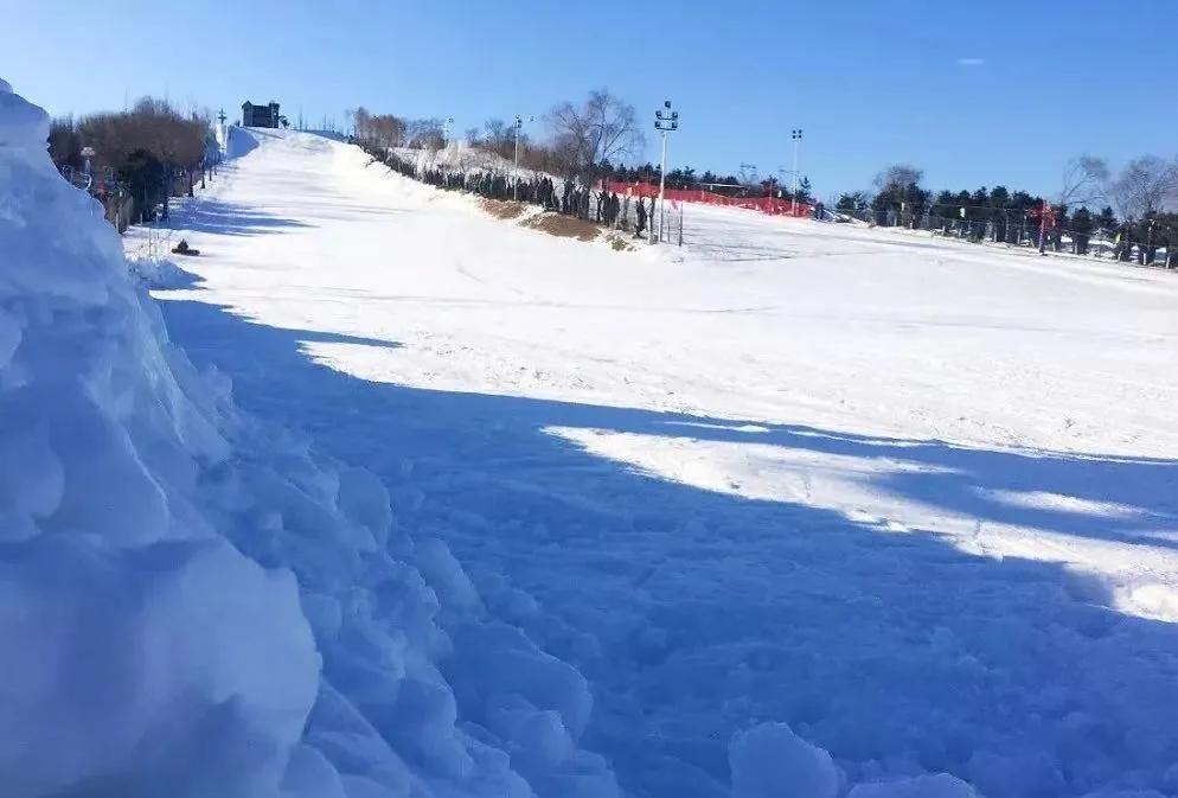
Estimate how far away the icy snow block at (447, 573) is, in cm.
412.5
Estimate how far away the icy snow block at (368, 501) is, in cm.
437.1
